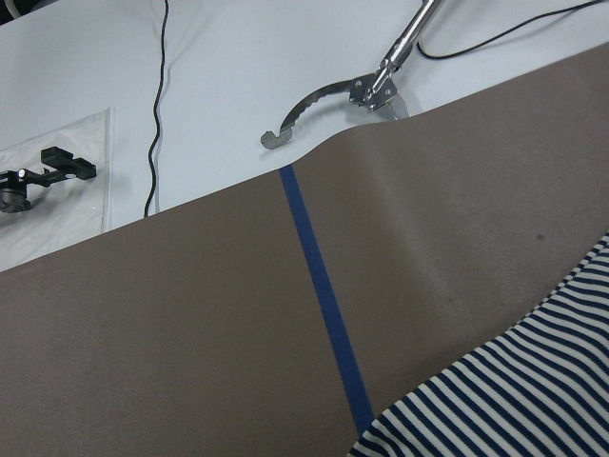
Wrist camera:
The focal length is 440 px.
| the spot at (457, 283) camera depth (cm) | 24 |
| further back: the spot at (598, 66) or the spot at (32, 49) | spot at (32, 49) |
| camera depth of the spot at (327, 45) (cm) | 54 |
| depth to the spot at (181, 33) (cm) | 64 |
